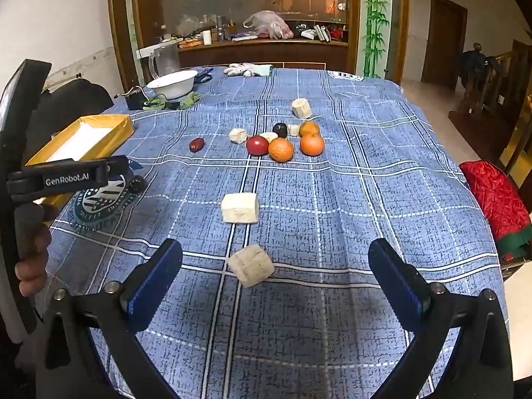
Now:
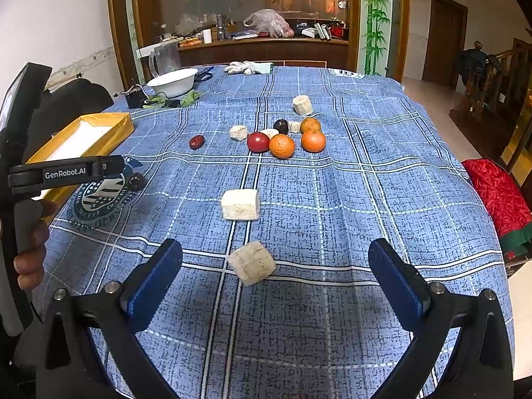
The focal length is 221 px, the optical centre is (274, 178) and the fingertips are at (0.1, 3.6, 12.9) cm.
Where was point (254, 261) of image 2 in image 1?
[253, 263]
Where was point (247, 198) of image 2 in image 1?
[246, 202]
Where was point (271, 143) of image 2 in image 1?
[270, 146]
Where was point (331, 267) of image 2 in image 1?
[329, 270]
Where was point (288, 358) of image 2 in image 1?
[287, 357]
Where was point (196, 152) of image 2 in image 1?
[196, 155]
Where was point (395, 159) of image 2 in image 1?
[393, 163]
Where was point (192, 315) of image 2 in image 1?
[193, 316]
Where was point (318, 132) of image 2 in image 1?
[317, 136]
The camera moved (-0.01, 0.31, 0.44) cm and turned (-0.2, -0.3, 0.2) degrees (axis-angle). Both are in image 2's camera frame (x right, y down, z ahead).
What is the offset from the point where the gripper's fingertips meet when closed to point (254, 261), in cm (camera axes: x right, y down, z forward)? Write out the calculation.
Match in image 1: (253, 263)
Lens distortion: small
Corrected for the turn = (253, 263) rotated by (0.2, 0.3, -0.2) degrees = (254, 262)
Shift in y = 262 - 261 = 1 px, too small to triangulate
Estimated depth ~ 15.6 cm
Right of the camera ~ -1.5 cm
Down from the camera ~ 6.2 cm
Offset = (right, down, depth) - fingertips = (-1.5, 6.2, 15.6) - (0.1, 3.6, 12.9) = (-1.6, 2.6, 2.7) cm
Between the fingers? no
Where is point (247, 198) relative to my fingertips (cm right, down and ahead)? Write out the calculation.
Match in image 1: (246, 202)
Lens distortion: small
Corrected for the turn = (246, 202) rotated by (0.2, 0.3, -0.2) degrees = (247, 201)
Shift in y = 201 - 198 = 3 px, too small to triangulate
Estimated depth ~ 20.5 cm
Right of the camera = (x - centre x) * depth / focal length = (247 - 274) * 20.5 / 221 = -2.5 cm
Down from the camera = (y - centre y) * depth / focal length = (198 - 178) * 20.5 / 221 = 1.9 cm
Offset = (right, down, depth) - fingertips = (-2.5, 1.9, 20.5) - (0.1, 3.6, 12.9) = (-2.6, -1.7, 7.6) cm
Between the fingers? no
